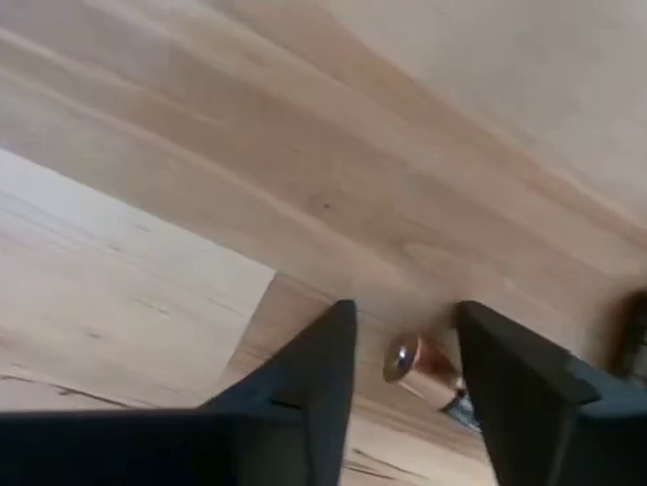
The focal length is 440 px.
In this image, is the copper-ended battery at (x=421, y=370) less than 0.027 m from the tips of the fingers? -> yep
